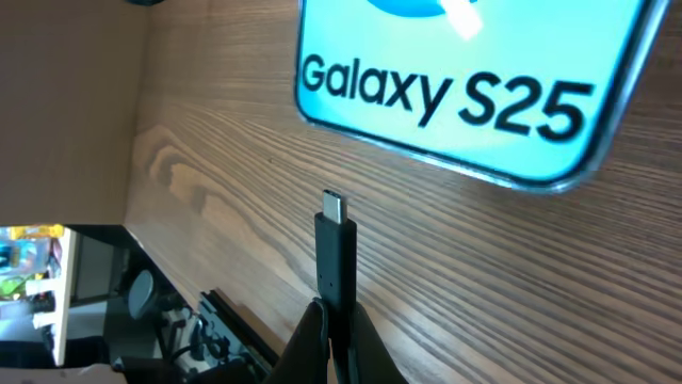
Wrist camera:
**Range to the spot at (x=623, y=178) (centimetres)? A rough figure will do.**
18 cm

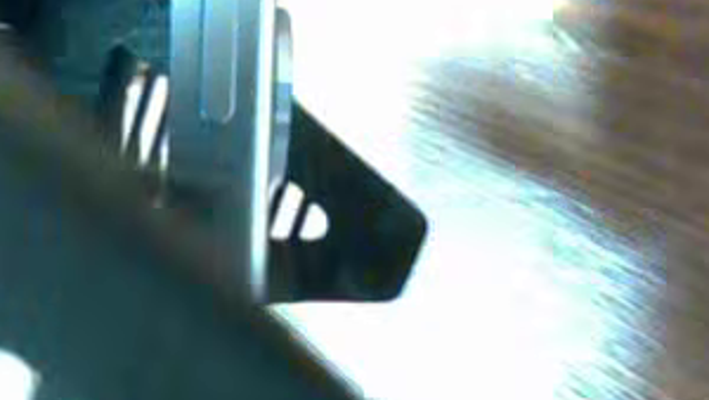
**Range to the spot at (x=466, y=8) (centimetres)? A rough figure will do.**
14 cm

